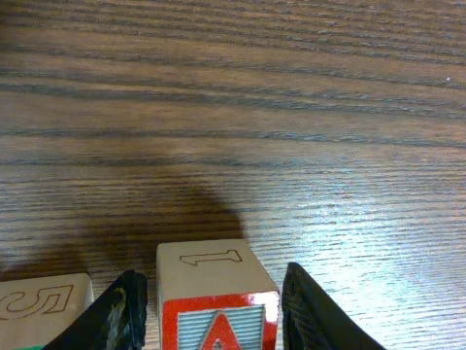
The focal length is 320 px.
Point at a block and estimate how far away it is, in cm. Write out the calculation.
Pixel: (216, 287)
Opposite edges: (158, 294), (278, 294)
Span in pixels = 278 - 158 = 120 px
True span ~ 2.9 cm
Depth = focal length * true span / span in pixels = 320 * 2.9 / 120 = 7.7 cm
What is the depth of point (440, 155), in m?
0.116
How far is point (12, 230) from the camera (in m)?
0.096
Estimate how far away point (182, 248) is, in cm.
10.0
